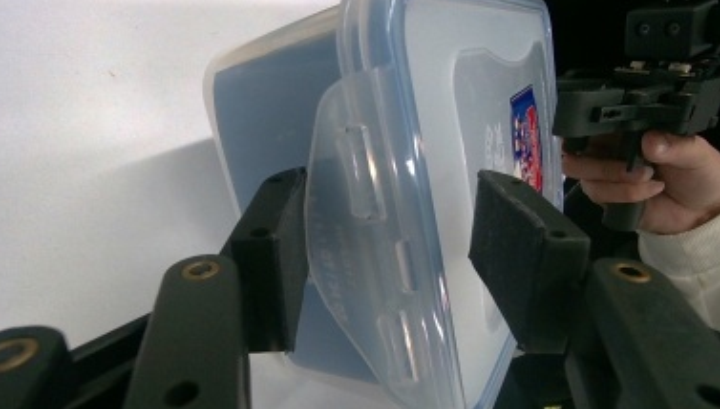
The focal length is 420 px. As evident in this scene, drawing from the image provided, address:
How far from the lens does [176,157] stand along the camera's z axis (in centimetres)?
14.7

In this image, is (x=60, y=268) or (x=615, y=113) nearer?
(x=60, y=268)

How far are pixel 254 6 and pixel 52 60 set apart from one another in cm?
10.6

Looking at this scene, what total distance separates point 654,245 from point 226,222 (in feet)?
1.074

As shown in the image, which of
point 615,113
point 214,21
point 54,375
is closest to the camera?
point 54,375

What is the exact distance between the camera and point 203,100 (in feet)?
0.538

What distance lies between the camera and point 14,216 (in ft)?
0.351

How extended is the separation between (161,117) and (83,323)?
74mm

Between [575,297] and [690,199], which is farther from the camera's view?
[690,199]

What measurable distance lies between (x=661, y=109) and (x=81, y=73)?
0.868 feet

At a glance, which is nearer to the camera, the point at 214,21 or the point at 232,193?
the point at 232,193

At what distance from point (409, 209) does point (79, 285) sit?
0.299 ft

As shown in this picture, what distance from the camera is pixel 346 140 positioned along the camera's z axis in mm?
97

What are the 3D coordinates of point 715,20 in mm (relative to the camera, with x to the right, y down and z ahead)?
(205, -106, 238)

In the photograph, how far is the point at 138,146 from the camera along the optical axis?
0.139m

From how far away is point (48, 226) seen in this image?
0.366 feet

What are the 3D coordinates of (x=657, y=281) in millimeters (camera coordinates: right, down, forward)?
(50, 13, 69)

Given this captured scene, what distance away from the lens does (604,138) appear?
0.284 meters

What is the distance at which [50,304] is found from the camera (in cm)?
10.5

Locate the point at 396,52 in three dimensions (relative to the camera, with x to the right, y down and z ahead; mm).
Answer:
(8, -33, 90)

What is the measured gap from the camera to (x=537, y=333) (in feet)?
0.270

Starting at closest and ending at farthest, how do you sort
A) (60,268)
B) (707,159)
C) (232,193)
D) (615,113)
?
(60,268) → (232,193) → (615,113) → (707,159)

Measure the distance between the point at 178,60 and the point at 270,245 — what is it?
121 mm
